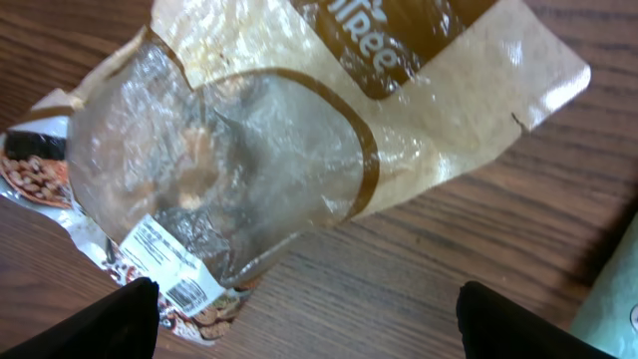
| in-plane offset from the gripper axis to the packet @ (277, 114) | left: 15 millimeters, up: 42 millimeters |
| forward gap from the jaw tips along the gripper's pointing direction to the small barcode @ (186, 294) | 42 millimeters |
| the packet @ (277, 114) axial distance ahead of gripper | 51 millimeters |
